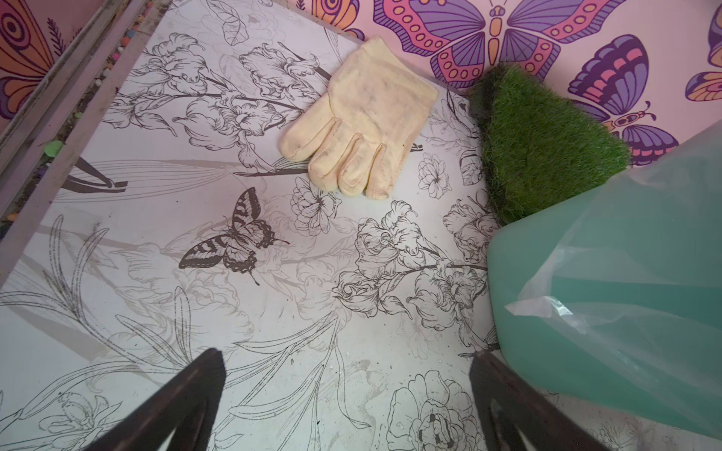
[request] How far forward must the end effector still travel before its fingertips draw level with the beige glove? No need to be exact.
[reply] 27 cm.
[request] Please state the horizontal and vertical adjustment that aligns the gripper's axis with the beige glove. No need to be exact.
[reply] Right: 1 cm, up: 4 cm.
